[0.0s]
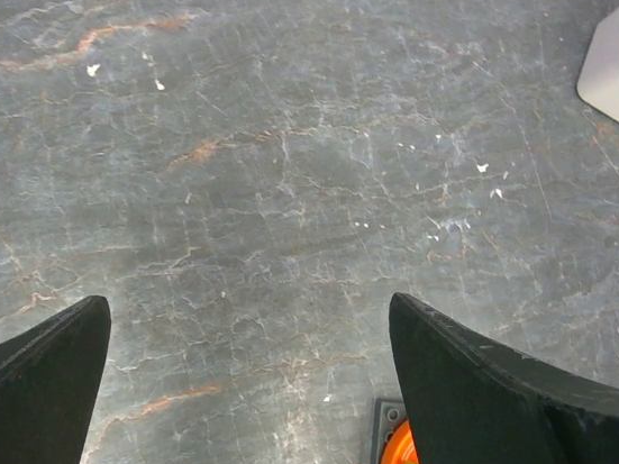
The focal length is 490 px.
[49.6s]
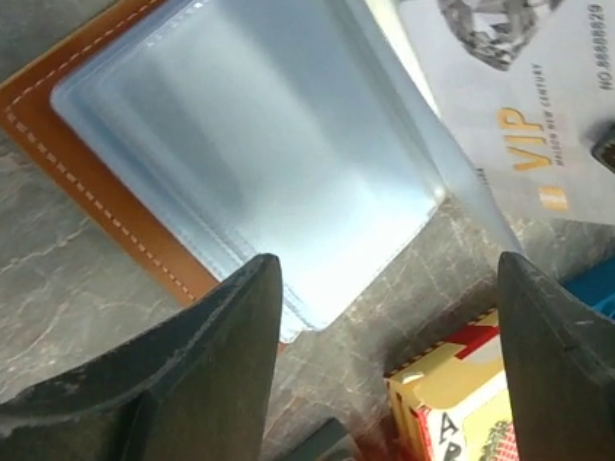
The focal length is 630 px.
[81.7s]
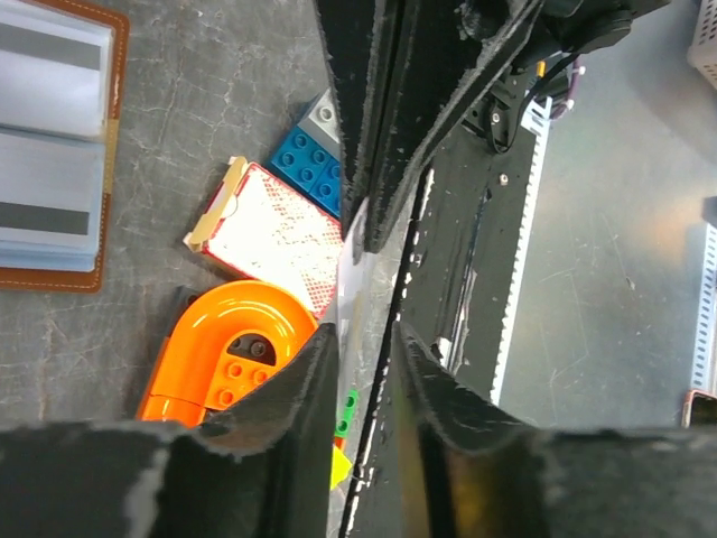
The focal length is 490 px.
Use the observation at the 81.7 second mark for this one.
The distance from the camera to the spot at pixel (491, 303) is 0.43 m.
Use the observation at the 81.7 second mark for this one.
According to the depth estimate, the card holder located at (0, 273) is 0.25 m from the camera.
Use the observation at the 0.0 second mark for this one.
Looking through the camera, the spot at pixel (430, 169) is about 0.41 m away.
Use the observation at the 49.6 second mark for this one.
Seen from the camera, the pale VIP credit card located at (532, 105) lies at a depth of 0.16 m.
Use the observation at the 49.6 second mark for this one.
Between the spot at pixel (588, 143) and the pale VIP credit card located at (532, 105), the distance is 0.02 m.
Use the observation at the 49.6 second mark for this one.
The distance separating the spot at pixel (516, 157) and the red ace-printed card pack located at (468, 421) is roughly 0.10 m.
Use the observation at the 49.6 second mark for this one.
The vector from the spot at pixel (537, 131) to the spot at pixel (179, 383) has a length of 0.12 m.
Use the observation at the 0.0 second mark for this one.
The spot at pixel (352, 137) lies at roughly 0.39 m from the camera.
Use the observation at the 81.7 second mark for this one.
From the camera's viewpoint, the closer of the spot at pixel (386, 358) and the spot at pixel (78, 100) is the spot at pixel (78, 100).
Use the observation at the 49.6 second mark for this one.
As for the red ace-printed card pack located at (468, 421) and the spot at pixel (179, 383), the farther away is the red ace-printed card pack located at (468, 421).
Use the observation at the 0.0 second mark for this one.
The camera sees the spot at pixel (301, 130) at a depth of 0.37 m.
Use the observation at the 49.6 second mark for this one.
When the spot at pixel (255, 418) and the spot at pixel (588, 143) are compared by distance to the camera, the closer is the spot at pixel (255, 418).
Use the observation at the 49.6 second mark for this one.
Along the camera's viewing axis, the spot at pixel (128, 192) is 0.15 m out.
